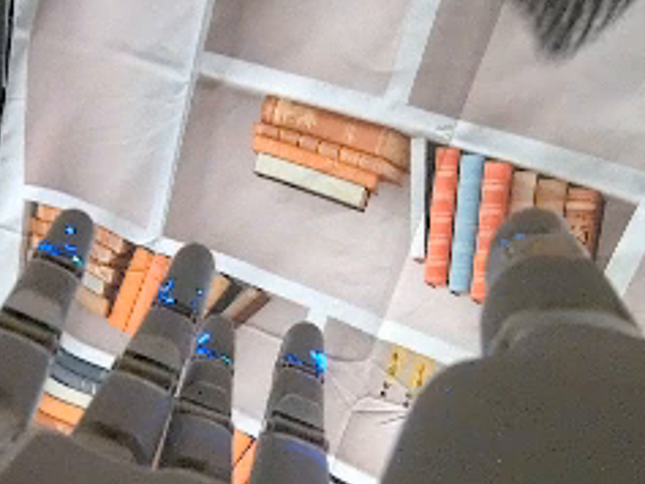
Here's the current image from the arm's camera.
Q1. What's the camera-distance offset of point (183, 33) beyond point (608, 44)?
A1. ~0.073 meters

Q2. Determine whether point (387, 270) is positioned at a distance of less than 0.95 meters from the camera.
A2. yes

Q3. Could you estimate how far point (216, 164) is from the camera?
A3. ~0.547 meters

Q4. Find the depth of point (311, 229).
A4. ~0.536 meters

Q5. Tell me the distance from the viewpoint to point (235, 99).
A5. ~0.534 meters

